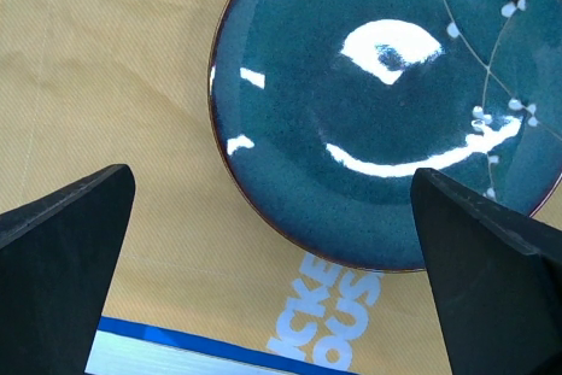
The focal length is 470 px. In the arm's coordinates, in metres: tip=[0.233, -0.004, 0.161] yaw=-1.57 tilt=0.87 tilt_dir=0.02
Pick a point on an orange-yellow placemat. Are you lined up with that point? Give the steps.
Orange-yellow placemat: at (91, 66)
Going straight down, the gripper lands at: (284, 148)
Offset right in the picture ≈ -0.123 m
Offset up in the picture ≈ 0.049 m
Picture right, in the arm's axes = (cos(yaw), sin(yaw)) = (cos(-1.57), sin(-1.57)) = (0.001, -1.000)
Picture up, in the arm's axes = (-sin(yaw), cos(yaw)) = (1.000, 0.001)
Move = offset right · picture right + offset up · picture up = -0.123 · (0.001, -1.000) + 0.049 · (1.000, 0.001) = (0.049, 0.123) m
New position = tip + move = (0.233, -0.004) + (0.049, 0.123) = (0.282, 0.119) m
Distance to move = √(0.049² + 0.123²) = 0.132 m
Lined up (within 0.02 m)? 0.132 ≥ 0.02, so no
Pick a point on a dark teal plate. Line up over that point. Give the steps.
Dark teal plate: at (397, 83)
Going straight down, the gripper lands at: (284, 148)
Offset right in the picture ≈ 0.068 m
Offset up in the picture ≈ 0.039 m
Picture right, in the arm's axes = (cos(yaw), sin(yaw)) = (cos(-1.57), sin(-1.57)) = (0.001, -1.000)
Picture up, in the arm's axes = (-sin(yaw), cos(yaw)) = (1.000, 0.001)
Move = offset right · picture right + offset up · picture up = 0.068 · (0.001, -1.000) + 0.039 · (1.000, 0.001) = (0.039, -0.068) m
New position = tip + move = (0.233, -0.004) + (0.039, -0.068) = (0.272, -0.072) m
Distance to move = √(0.039² + (-0.068)²) = 0.078 m
Lined up to begin with (within 0.02 m)? 0.078 ≥ 0.02, so no
